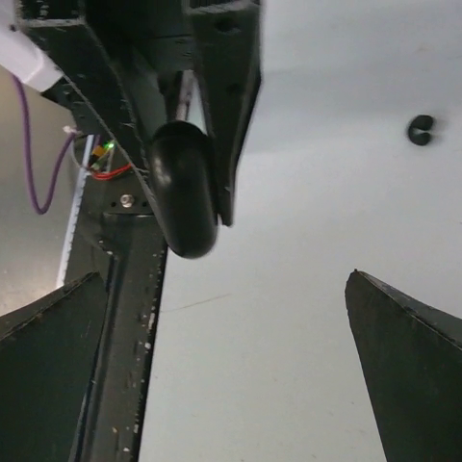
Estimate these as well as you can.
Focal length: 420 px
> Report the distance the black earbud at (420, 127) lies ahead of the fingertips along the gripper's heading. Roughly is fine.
22 cm
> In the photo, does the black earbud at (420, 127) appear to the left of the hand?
no
